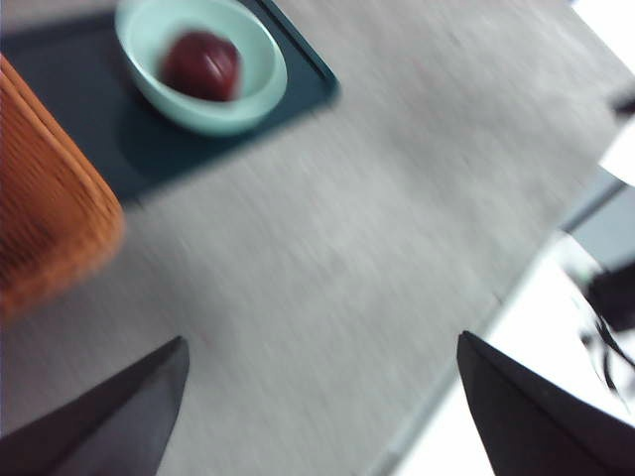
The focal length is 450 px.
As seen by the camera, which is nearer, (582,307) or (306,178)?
(306,178)

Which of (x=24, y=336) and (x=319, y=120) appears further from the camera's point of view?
(x=319, y=120)

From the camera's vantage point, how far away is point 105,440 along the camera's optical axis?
3.32 inches

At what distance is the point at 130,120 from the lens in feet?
1.18

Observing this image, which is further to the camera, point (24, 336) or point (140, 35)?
point (140, 35)

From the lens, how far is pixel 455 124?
52.6 centimetres

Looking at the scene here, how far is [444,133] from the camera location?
0.51 metres

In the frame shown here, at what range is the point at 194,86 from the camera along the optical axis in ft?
1.17

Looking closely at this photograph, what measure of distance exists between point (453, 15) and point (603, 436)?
661 millimetres

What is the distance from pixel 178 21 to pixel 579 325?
0.48 m

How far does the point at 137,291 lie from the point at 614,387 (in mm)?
450

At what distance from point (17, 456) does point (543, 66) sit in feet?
2.47

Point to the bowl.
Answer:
(253, 99)

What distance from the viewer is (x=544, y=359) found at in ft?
1.40

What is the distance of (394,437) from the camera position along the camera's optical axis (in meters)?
0.34

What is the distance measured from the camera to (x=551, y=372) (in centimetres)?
42.3

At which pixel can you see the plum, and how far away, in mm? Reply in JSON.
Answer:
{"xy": [200, 66], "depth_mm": 351}

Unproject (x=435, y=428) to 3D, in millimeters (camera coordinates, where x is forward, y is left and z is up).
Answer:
(354, -86, -149)

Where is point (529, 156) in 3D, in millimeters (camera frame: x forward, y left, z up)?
(558, -252, 102)
